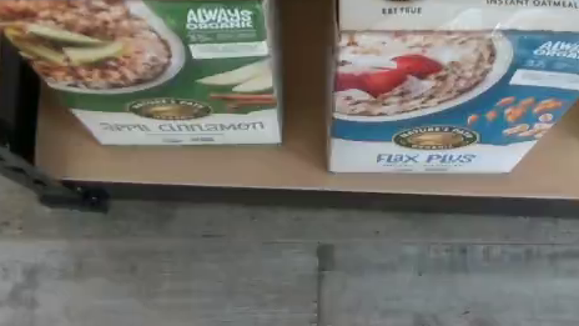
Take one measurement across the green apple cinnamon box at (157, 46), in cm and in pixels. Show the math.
Real size ≈ 12.4 cm
Opposite edges: (16, 46), (275, 46)
Size in the image = 275 - 16 = 259 px
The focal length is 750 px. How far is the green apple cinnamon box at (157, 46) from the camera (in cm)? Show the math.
Distance from the camera = focal length * real size / size in the image = 750 * 12.4 / 259 = 35.9 cm
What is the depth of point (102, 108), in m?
0.443
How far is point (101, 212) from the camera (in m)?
0.603
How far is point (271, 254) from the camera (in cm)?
59.8
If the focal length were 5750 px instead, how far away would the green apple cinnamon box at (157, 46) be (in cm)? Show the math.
Distance from the camera = focal length * real size / size in the image = 5750 * 12.4 / 259 = 275.3 cm
